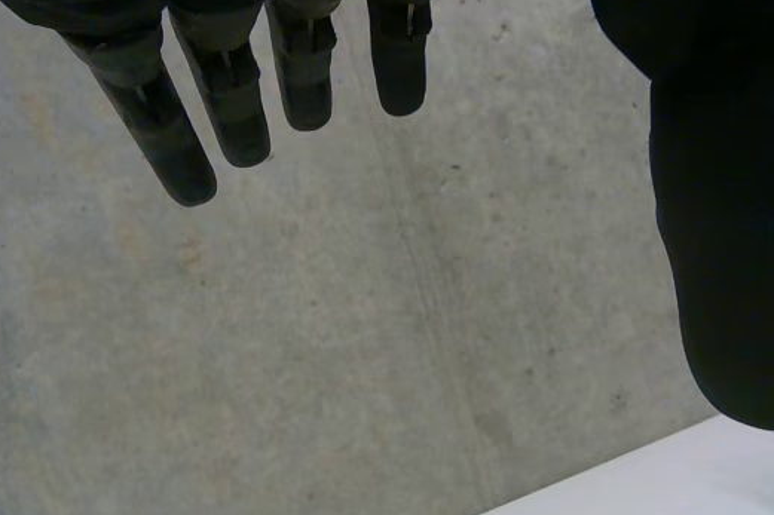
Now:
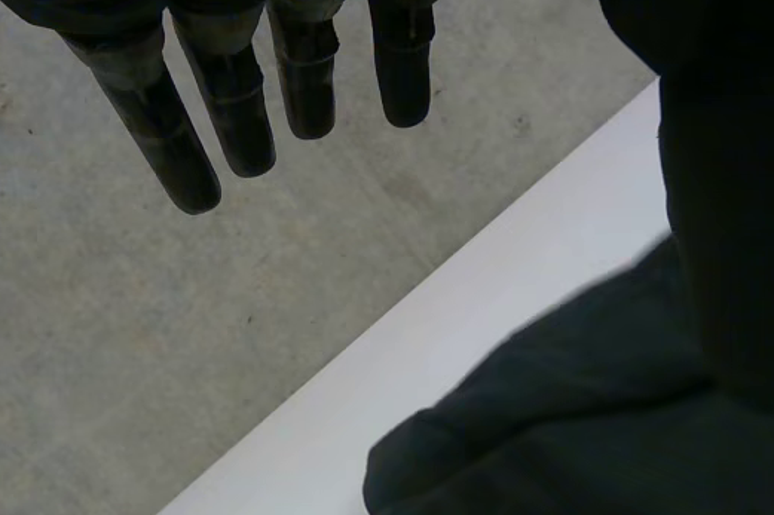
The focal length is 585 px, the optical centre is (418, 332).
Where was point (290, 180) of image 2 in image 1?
[395, 386]
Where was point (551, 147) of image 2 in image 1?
[640, 430]
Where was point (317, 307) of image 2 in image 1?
[373, 506]
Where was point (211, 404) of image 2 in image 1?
out of view
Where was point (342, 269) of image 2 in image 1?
[409, 479]
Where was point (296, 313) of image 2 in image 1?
[353, 505]
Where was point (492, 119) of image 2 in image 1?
[593, 389]
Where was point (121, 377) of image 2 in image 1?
[177, 509]
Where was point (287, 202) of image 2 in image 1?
[385, 405]
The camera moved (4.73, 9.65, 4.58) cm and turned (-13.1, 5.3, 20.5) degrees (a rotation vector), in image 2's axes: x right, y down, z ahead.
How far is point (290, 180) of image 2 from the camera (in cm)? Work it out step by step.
In image 1: (395, 386)
Lens distortion: small
Without the rotation = (395, 386) rotated by (13.1, -5.3, -20.5) degrees = (338, 269)
Disparity in y = 269 - 180 = 89 px
Pixels from centre = 269 - 332 = -63 px
Depth = (focal length * move down - pixels from centre * move ahead) / disparity = (585 * 9.65 - (-63) * 4.58) / 89 = (5645.25 - (-288.54)) / 89 = 5933.79 / 89 = 66.7 cm
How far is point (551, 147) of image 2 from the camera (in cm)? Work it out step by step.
In image 1: (640, 430)
Lens distortion: small
Without the rotation = (640, 430) rotated by (13.1, -5.3, -20.5) degrees = (577, 225)
Disparity in y = 225 - 147 = 78 px
Pixels from centre = 225 - 332 = -107 px
Depth = (focal length * move down - pixels from centre * move ahead) / disparity = (585 * 9.65 - (-107) * 4.58) / 78 = (5645.25 - (-490.06)) / 78 = 6135.31 / 78 = 78.7 cm
